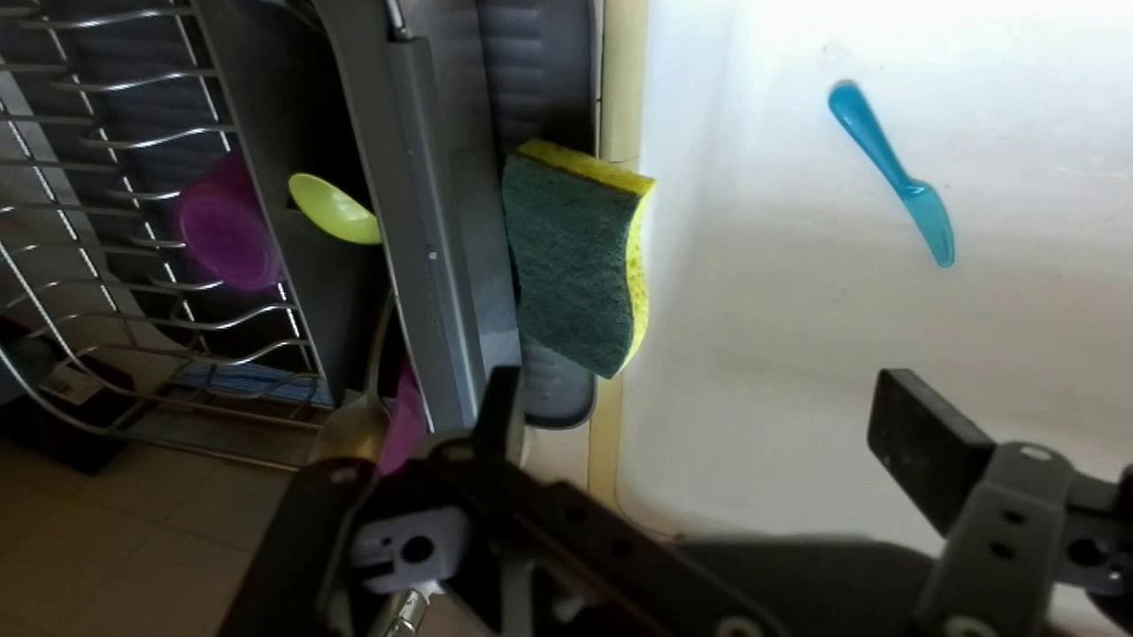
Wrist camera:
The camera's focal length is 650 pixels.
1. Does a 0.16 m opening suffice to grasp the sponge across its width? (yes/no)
yes
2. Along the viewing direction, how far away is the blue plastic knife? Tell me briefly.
That's 0.491 m.
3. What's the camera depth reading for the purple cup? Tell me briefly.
Its depth is about 0.286 m.
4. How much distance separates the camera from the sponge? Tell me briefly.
About 0.319 m from the camera.
